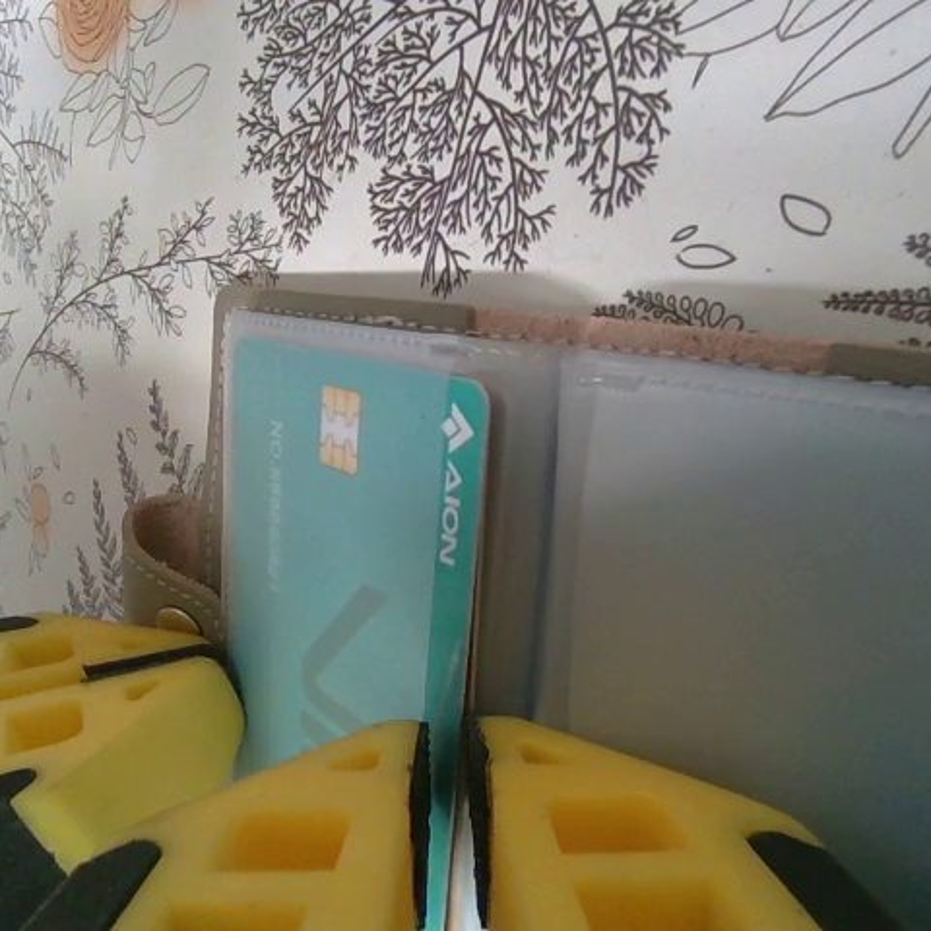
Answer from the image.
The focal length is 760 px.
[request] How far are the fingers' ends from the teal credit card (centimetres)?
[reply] Approximately 4.0 cm.
